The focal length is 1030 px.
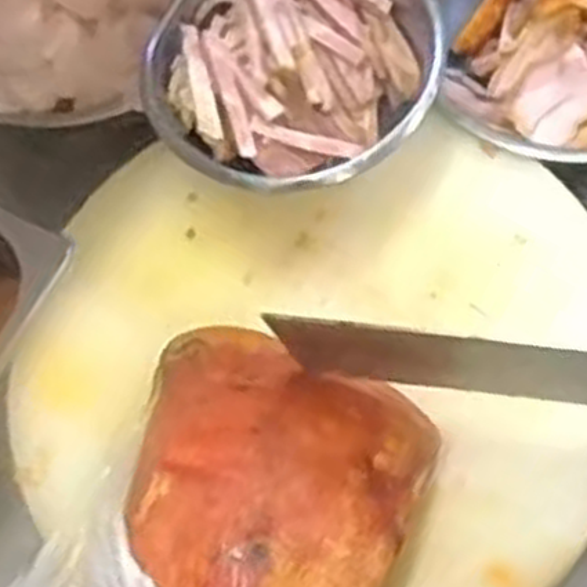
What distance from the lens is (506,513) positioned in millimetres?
555

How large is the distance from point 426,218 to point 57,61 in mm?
247

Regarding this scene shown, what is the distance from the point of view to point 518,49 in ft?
2.362

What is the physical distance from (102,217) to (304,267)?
0.413 feet

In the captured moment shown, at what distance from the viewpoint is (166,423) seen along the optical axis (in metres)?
0.553

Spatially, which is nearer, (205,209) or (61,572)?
(61,572)

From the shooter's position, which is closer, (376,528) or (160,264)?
(376,528)

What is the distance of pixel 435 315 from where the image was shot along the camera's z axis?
616 millimetres

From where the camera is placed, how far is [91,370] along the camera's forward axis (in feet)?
2.050

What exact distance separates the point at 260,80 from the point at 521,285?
19.1 cm

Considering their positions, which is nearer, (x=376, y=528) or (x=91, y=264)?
(x=376, y=528)

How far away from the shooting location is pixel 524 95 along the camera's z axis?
27.31 inches

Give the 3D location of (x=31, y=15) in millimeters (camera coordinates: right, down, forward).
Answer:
(-152, -162, 670)

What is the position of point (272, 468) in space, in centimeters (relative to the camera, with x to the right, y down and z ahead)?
(-1.0, 9.0, 53.0)

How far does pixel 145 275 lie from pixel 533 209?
23.7cm

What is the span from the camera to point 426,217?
2.083ft

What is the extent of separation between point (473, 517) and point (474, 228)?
178 millimetres

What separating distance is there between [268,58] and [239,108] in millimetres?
33

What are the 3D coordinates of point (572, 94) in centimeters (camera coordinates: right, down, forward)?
(18.6, -13.2, 68.8)

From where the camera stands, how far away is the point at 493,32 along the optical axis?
0.741m

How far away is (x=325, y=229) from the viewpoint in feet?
2.115
